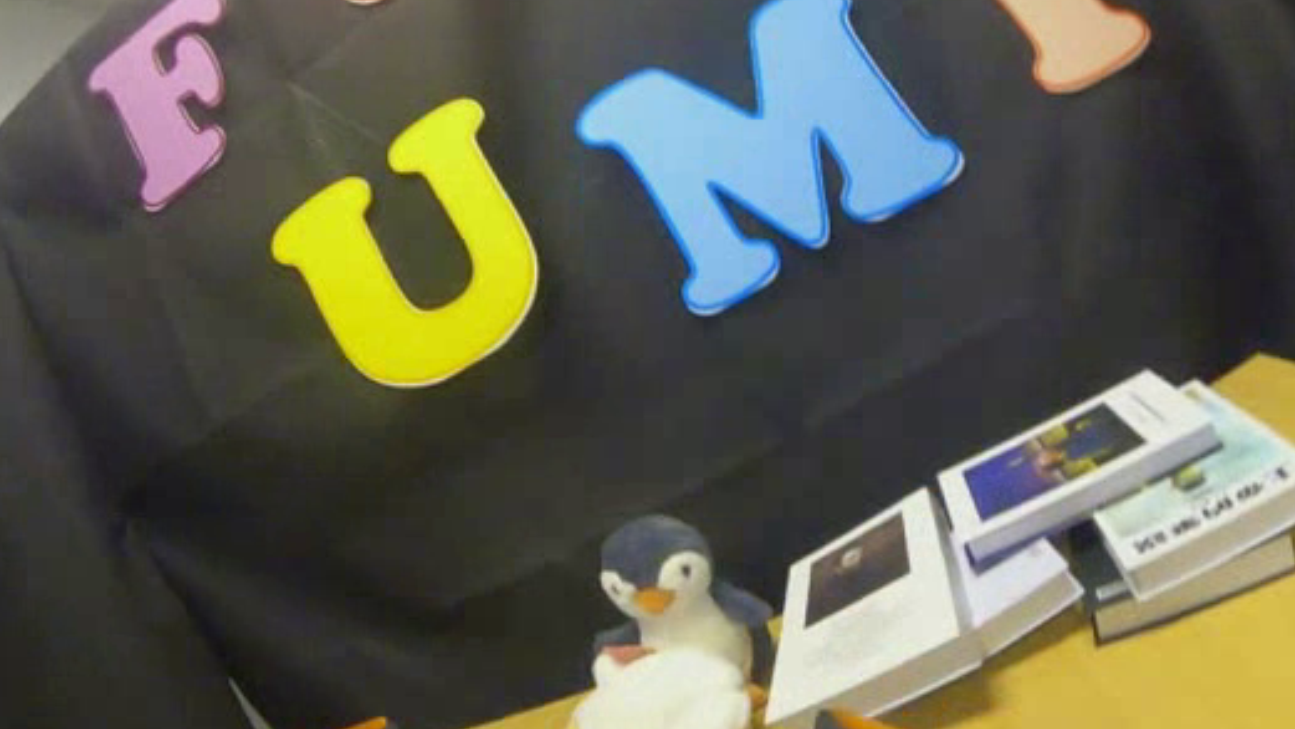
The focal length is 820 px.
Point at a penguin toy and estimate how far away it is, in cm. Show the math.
Pixel: (689, 610)
Endpoints: (606, 595), (758, 600)
Apparent size = sqrt((758 - 606)**2 + (600 - 595)**2) = 152 px
True size ~ 13.3 cm
Depth = focal length * true size / apparent size = 820 * 13.3 / 152 = 71.8 cm
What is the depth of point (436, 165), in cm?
92.3
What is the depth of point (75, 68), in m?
1.03
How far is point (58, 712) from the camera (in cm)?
77.9
